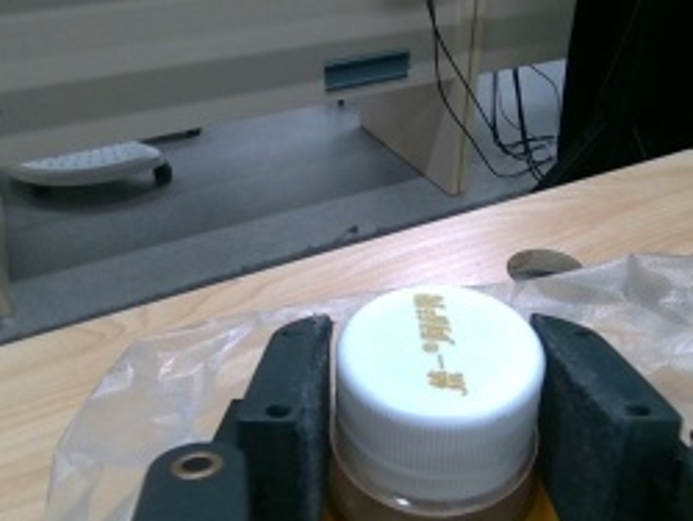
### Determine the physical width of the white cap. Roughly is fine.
Approx. 1 inch.

